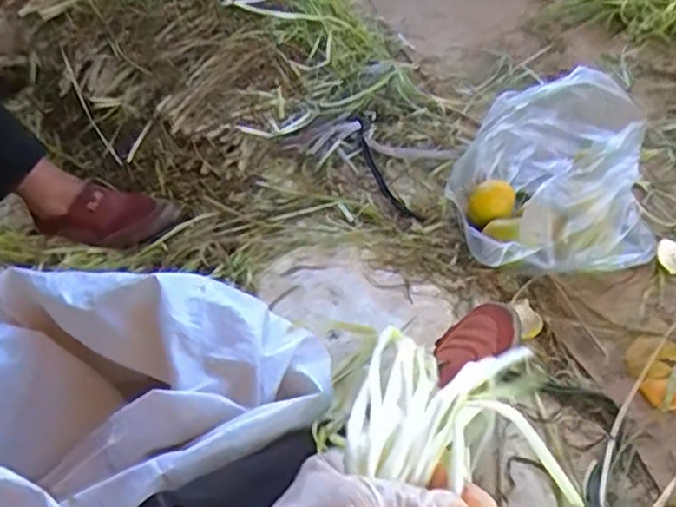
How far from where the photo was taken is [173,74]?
108.0cm

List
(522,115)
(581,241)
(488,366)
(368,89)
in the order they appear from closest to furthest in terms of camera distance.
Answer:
(488,366) → (581,241) → (522,115) → (368,89)

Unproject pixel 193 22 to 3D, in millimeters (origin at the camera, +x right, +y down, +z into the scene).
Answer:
(-245, -391, 1122)

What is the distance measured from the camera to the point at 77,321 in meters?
0.715

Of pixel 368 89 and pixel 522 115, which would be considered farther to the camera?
pixel 368 89

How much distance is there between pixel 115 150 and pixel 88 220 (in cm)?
16.3

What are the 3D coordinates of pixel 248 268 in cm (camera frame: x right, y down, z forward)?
(-12.8, 2.2, 94.6)

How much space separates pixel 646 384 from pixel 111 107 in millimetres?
890

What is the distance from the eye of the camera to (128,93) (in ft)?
3.591

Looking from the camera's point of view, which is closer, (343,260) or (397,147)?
(343,260)

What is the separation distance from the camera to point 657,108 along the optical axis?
1.250m

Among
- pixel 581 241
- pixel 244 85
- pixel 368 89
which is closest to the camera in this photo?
pixel 581 241

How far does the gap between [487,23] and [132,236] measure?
3.383 ft

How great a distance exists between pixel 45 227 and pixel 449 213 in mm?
625

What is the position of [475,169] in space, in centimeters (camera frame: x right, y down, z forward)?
(22.1, -13.4, 106.1)

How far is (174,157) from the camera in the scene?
3.538 ft

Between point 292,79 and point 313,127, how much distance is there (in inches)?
4.80

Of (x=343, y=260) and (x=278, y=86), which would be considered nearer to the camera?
(x=343, y=260)

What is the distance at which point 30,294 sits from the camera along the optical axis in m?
0.725

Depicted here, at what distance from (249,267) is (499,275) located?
358mm

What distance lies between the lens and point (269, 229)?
1.002 metres

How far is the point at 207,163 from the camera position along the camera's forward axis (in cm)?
109.5

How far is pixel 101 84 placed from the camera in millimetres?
1087
